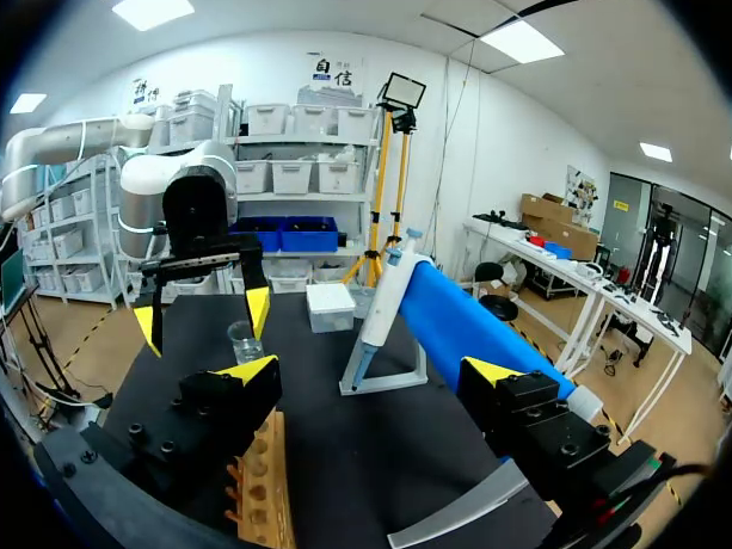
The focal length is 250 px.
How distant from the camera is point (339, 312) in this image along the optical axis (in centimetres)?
57.0

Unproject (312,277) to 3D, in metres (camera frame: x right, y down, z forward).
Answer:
(-0.429, 0.024, 1.985)

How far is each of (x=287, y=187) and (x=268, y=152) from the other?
0.620 meters

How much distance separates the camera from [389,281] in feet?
0.908

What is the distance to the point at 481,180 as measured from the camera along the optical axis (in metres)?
2.535

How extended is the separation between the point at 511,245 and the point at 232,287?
7.368 feet

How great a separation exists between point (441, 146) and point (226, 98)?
2.035 metres

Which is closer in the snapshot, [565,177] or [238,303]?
[238,303]

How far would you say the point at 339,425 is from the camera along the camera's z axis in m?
0.348

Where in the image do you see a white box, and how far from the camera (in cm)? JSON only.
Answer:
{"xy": [332, 308], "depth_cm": 56.5}

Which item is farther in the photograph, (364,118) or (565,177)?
(565,177)

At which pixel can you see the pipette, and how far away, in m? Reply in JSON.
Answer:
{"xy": [375, 326], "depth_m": 0.290}

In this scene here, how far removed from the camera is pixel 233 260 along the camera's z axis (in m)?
0.235

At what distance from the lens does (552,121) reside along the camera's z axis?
2.398 m

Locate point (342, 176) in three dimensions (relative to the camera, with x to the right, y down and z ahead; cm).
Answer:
(-16.7, -67.7, 163.9)

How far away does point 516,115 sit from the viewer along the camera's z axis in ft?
7.493

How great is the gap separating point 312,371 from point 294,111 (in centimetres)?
172.0

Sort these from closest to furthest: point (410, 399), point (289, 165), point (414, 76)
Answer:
point (410, 399) → point (289, 165) → point (414, 76)

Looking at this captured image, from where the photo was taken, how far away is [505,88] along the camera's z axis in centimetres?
211.9
